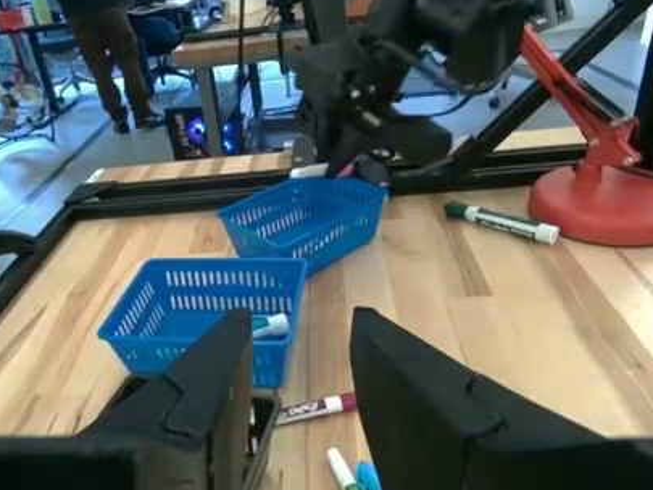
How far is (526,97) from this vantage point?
2.035ft

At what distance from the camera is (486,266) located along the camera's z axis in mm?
533

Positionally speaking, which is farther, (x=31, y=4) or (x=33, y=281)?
(x=31, y=4)

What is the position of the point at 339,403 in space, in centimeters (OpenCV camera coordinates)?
(0.8, 11.4, 38.1)

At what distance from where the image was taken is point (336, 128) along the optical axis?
0.499 m

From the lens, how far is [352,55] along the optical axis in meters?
0.441

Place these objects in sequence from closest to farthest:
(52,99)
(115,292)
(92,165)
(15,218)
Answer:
(115,292) < (15,218) < (92,165) < (52,99)

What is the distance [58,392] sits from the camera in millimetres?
411

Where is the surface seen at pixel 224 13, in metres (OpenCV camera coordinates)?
(-0.439, -0.996, 2.201)

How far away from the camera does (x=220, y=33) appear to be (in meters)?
1.958

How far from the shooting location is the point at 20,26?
12.890 feet

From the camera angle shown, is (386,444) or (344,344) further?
(344,344)

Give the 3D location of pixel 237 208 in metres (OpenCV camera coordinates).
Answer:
(-0.099, -0.040, 0.570)

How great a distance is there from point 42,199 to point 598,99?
3.099 m

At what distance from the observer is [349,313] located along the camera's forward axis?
1.579ft

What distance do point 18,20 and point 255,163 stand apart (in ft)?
14.017

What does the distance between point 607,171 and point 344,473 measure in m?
0.476

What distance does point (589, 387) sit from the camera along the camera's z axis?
394mm

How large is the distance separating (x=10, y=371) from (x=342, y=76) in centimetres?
38.7

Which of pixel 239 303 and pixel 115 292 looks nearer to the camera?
pixel 239 303

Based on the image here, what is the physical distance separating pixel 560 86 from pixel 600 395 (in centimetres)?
33.1

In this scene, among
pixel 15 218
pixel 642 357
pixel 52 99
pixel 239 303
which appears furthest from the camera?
pixel 52 99

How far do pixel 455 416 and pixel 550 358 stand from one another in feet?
1.283
